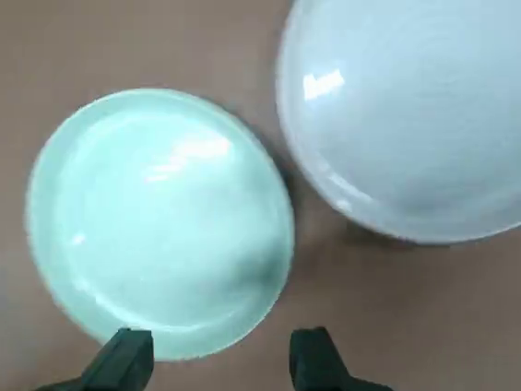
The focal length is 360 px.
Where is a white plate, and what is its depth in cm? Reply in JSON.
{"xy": [418, 111], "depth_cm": 21.1}
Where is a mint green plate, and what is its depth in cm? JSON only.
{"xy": [160, 221], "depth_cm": 25.5}
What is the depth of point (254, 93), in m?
0.226
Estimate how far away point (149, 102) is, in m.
0.228
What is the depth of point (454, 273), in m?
0.231
